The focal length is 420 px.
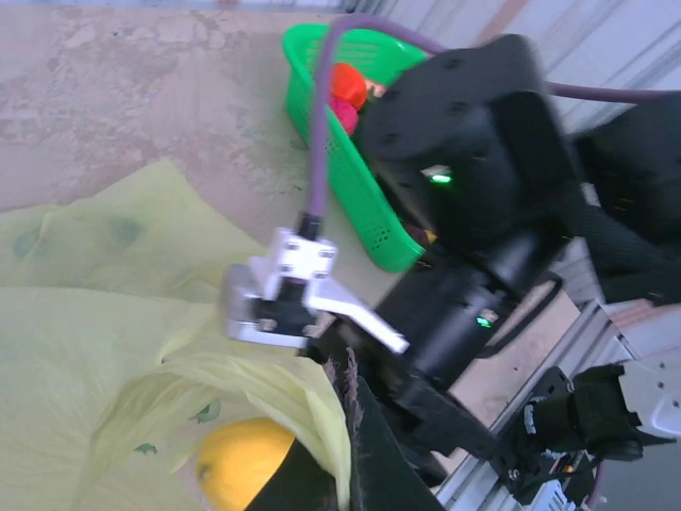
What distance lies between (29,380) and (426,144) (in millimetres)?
326

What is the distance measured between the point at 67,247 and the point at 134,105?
201mm

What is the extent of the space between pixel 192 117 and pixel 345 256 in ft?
0.834

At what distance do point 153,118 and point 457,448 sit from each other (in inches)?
18.48

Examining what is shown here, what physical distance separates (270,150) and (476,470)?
1.485ft

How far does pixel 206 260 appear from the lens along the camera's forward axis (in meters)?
0.416

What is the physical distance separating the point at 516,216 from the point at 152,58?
0.526 meters

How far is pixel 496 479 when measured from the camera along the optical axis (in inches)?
18.14

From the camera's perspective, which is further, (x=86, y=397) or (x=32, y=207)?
(x=32, y=207)

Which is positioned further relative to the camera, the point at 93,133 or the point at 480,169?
the point at 93,133

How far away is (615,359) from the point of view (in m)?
0.668

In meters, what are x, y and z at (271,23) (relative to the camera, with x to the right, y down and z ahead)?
(-0.107, -0.379, 0.681)

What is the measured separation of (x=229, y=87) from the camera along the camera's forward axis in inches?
22.15

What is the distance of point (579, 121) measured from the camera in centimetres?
65.4

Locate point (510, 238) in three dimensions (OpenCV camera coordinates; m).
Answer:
(0.080, -0.006, 0.189)

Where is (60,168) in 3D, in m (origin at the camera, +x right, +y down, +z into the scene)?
(-0.270, -0.082, 0.402)

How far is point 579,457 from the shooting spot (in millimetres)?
519

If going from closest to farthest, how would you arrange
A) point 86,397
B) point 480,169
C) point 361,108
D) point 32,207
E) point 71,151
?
1. point 480,169
2. point 86,397
3. point 32,207
4. point 71,151
5. point 361,108

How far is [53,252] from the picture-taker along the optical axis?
358 mm

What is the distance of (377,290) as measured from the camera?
0.511 meters

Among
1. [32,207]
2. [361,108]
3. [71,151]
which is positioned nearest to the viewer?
[32,207]

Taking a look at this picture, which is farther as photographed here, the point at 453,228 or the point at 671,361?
the point at 671,361

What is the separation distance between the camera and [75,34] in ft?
1.599
